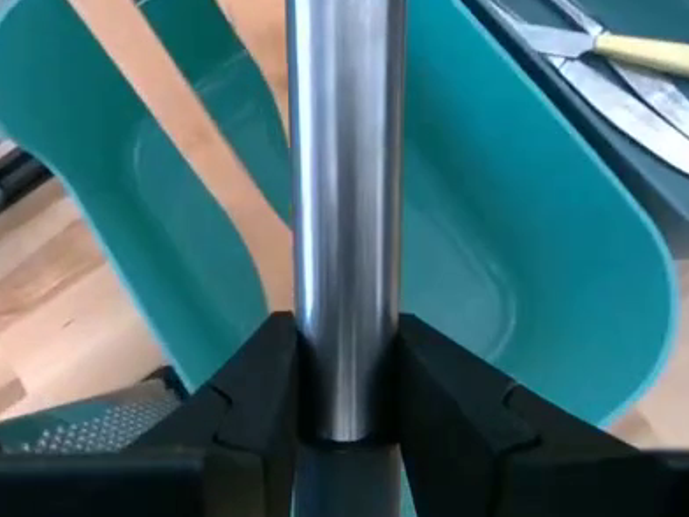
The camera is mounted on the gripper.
Input: Need depth of the wooden spatula near (139, 81) from the camera. In inches, please.
Output: 9.3in
Input: The point at (48, 192) is less than 11in from camera, true?
Output: no
Input: Can you measure the point at (362, 486) to the wooden spatula near (139, 81)? In inches, please.
Output: 8.0in
